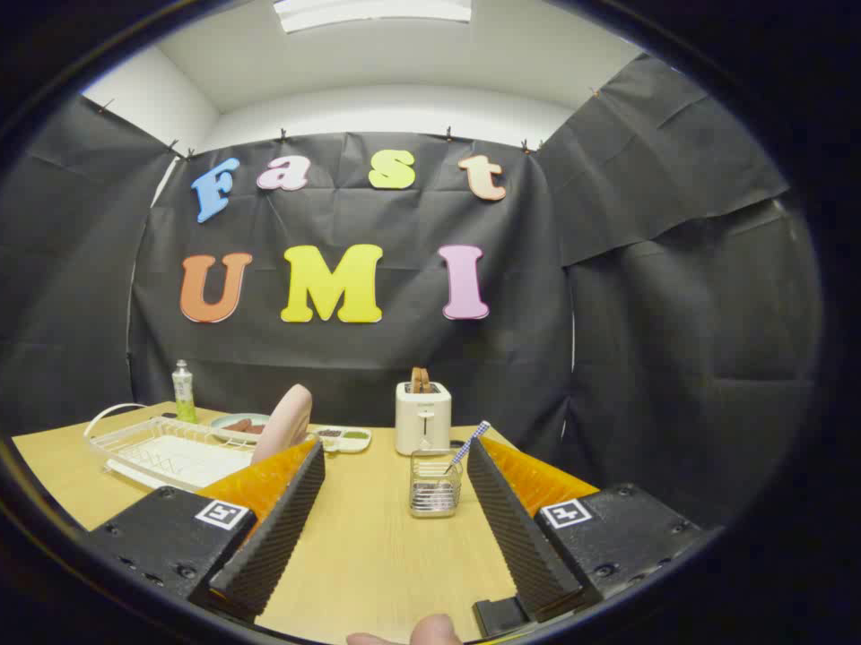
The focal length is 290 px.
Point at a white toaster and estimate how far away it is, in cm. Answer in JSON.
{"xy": [421, 408], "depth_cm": 59.8}
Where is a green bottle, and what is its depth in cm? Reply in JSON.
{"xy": [181, 377], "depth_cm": 60.7}
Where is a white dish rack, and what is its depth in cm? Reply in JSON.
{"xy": [194, 453], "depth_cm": 42.5}
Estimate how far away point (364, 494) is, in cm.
39.5
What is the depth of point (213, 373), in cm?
86.9
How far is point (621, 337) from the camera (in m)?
0.693
